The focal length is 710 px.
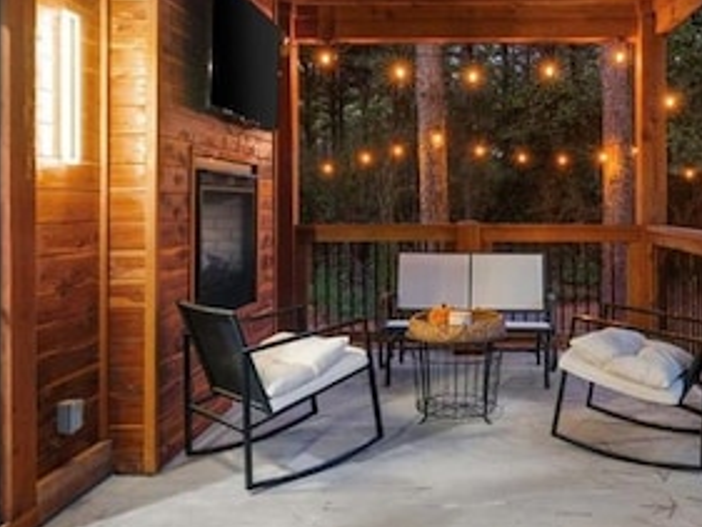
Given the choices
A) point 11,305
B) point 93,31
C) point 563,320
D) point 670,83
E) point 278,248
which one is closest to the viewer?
point 11,305

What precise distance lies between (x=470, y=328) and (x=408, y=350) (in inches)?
70.7

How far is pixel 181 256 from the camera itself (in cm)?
370

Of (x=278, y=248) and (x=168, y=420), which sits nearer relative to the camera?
(x=168, y=420)

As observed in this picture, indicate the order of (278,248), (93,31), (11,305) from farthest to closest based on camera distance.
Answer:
(278,248), (93,31), (11,305)

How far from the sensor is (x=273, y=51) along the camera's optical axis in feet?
15.1

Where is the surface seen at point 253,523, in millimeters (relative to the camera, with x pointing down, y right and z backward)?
(974, -339, -2846)

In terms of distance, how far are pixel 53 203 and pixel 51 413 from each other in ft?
2.73

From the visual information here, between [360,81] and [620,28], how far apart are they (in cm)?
860

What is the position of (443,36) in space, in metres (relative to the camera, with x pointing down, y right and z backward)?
(-1.84, 0.77, -5.62)

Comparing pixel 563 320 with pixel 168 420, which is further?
pixel 563 320

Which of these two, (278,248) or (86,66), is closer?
(86,66)

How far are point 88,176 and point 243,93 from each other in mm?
1135

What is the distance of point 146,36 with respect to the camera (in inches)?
132

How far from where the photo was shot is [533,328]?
4.55 metres

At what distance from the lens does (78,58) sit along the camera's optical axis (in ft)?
10.5

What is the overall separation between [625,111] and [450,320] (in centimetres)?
461

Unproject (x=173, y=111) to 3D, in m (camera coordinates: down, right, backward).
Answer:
(-0.74, -0.82, -3.58)

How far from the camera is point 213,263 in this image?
4.09 meters

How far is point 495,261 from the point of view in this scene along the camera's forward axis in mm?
5007

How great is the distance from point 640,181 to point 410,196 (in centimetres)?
743

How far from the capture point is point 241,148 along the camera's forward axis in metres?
4.55

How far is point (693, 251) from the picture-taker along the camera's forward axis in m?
4.22
